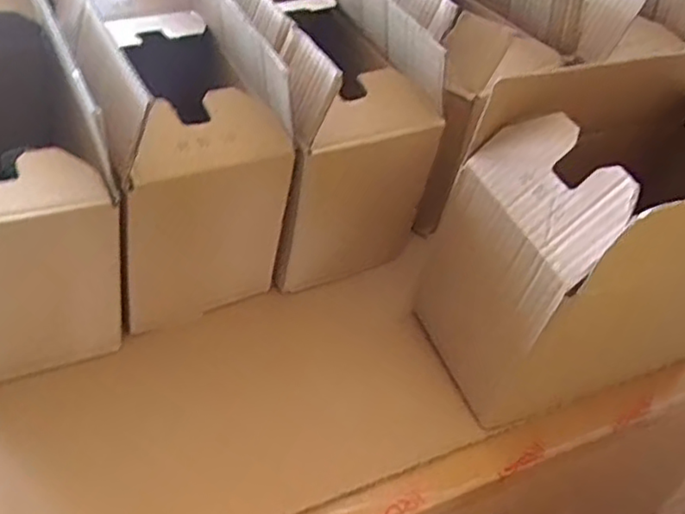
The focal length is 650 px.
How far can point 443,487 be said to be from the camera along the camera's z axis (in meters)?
0.487

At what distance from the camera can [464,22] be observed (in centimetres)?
59.4

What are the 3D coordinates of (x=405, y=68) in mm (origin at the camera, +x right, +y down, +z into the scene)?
(52, -161, 558)

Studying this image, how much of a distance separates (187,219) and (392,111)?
18.5cm

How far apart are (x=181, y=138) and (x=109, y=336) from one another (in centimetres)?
17.2

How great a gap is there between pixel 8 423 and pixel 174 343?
14.5 centimetres

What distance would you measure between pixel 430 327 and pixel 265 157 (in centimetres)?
23.6

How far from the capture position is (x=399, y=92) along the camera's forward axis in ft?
1.739

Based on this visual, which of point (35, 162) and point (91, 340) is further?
point (91, 340)

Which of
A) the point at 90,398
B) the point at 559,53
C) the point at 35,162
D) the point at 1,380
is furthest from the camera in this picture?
the point at 559,53

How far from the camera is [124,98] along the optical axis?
0.406 metres

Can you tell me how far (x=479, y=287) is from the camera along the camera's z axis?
561mm

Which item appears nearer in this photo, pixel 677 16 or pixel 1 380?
pixel 1 380

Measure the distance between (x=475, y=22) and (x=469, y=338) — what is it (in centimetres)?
27.8

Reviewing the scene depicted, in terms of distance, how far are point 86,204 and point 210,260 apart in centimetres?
14.9

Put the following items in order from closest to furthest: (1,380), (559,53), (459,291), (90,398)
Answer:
(1,380), (90,398), (459,291), (559,53)

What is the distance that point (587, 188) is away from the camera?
0.419 meters

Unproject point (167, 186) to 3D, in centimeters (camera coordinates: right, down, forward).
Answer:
(-12.1, -4.9, 43.7)

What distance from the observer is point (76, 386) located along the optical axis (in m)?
0.504

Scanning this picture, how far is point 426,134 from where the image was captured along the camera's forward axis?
537 mm

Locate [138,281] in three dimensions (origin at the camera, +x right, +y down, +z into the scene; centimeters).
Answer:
(-16.1, 1.9, 49.5)

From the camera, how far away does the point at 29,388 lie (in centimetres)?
48.0
